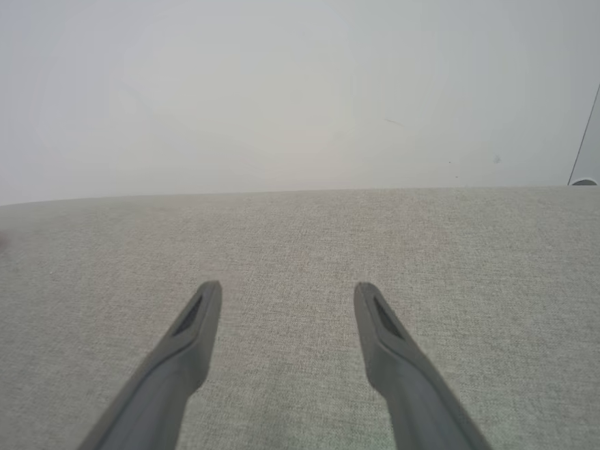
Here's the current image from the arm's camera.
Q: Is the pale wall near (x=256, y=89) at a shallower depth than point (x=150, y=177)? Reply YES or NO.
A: YES
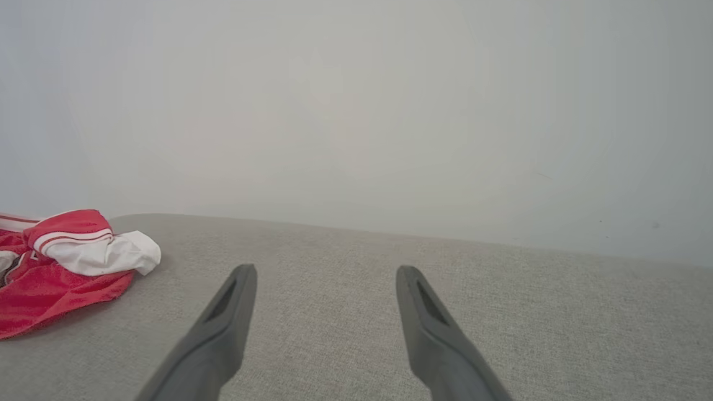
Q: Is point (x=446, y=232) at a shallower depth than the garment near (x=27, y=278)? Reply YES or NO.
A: NO
